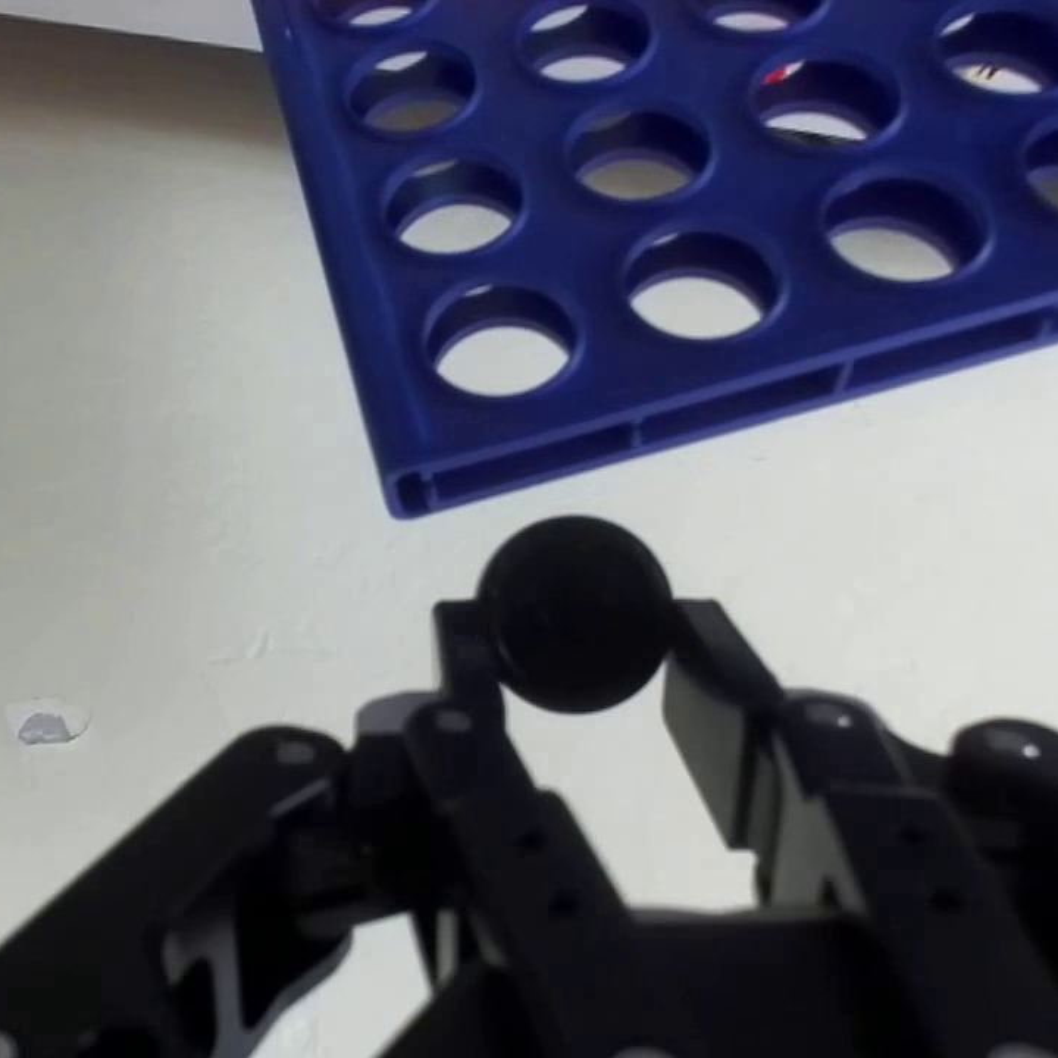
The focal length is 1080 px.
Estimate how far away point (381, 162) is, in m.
0.203
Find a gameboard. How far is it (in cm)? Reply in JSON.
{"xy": [750, 187], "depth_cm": 18.9}
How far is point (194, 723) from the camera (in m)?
0.289
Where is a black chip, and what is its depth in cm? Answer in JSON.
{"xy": [576, 607], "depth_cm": 16.5}
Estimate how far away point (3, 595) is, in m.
0.289
